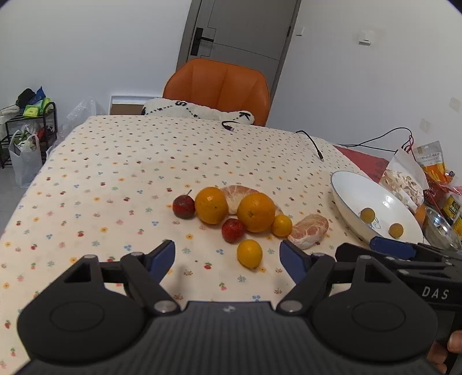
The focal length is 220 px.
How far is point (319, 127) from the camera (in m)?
1.300
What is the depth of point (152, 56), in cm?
130.9
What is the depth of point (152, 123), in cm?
43.9
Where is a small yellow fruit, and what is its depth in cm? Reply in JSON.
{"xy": [249, 250], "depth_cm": 19.1}
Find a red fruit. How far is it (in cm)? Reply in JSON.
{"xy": [233, 229], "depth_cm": 21.1}
